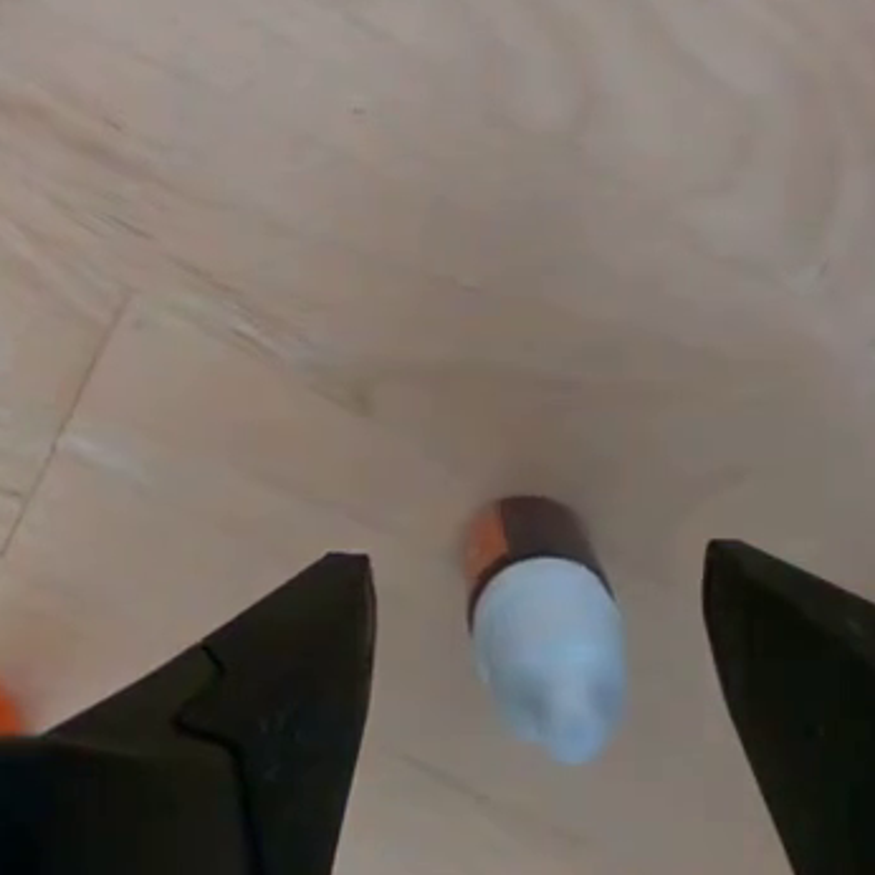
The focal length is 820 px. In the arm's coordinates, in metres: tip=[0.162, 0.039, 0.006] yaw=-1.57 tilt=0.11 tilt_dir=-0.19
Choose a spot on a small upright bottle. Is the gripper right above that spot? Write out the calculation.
Small upright bottle: at (542, 636)
Where the gripper would land: (544, 569)
Offset right in the image: about -0.002 m
Offset up in the image: about -0.005 m
Image right, in the arm's axes = (cos(yaw), sin(yaw)) = (cos(-1.57), sin(-1.57)) = (0.001, -1.000)
Image up, in the arm's axes = (-sin(yaw), cos(yaw)) = (1.000, 0.001)
Move = offset right * image right + offset up * image up = -0.002 * (0.001, -1.000) + (-0.005) * (1.000, 0.001) = (-0.005, 0.002) m
New position = tip + move = (0.162, 0.039) + (-0.005, 0.002) = (0.157, 0.041) m
Distance to move = sqrt((-0.005)^2 + 0.002^2) = 0.005 m
Lined up (within 0.02 m)? 0.005 < 0.02, so yes
